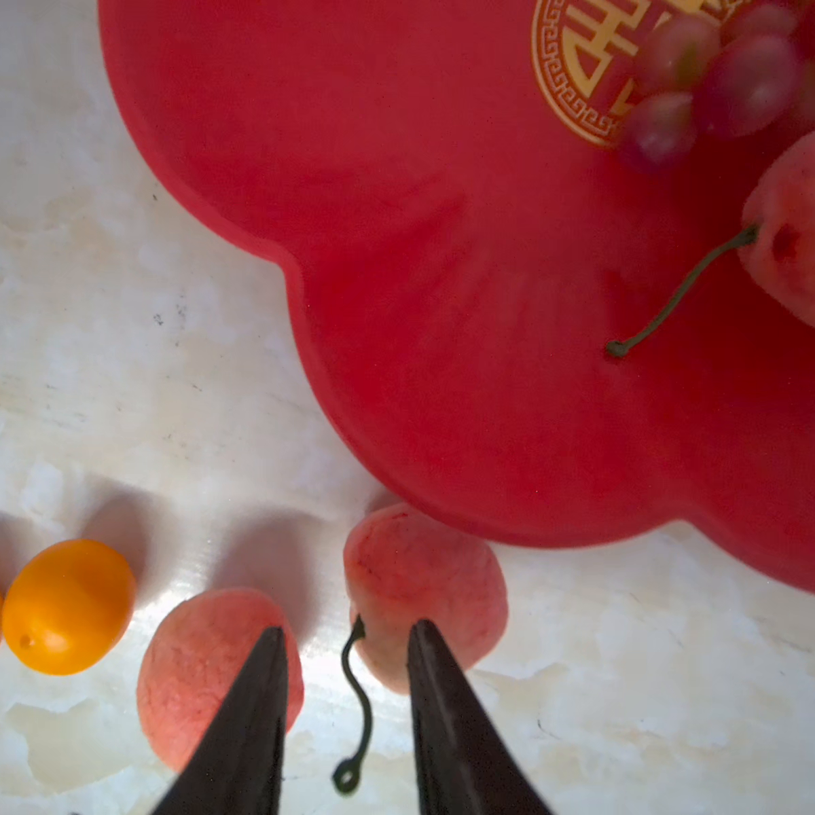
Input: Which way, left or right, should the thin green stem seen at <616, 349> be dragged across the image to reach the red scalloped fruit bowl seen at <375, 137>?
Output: left
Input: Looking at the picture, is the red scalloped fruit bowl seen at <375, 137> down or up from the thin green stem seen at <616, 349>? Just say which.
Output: up
